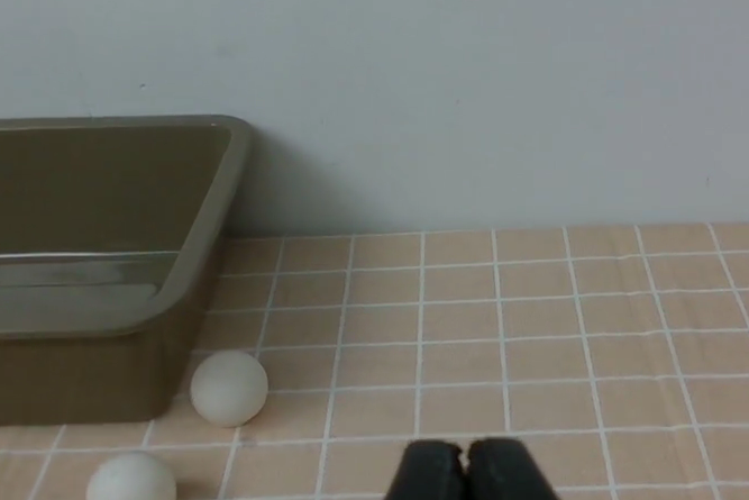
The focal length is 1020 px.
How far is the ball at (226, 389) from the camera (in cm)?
53.0
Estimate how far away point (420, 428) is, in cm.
53.0
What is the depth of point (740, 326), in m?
0.583
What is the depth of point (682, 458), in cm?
50.0
